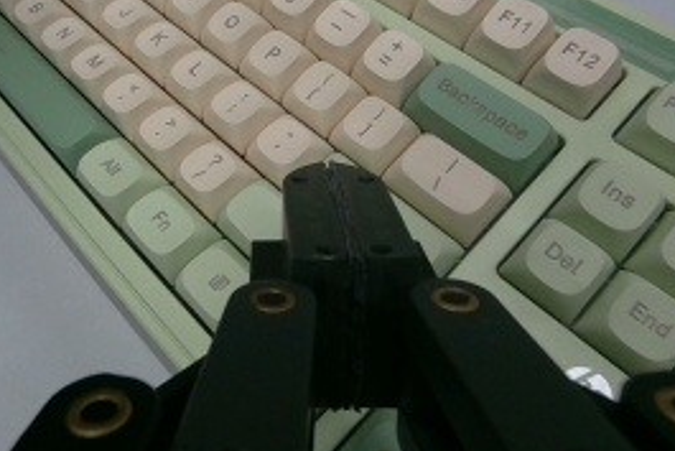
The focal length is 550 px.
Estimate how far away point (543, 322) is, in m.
0.120
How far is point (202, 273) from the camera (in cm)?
13.5
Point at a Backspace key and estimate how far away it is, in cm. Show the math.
Pixel: (482, 126)
Opposite edges: (422, 82), (542, 164)
Apparent span = √((542 - 422)² + (164 - 82)²) = 145 px
Actual span ≈ 3.6 cm
Depth = focal length × actual span / apparent span = 550 × 3.6 / 145 = 13.7 cm
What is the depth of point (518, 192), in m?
0.135
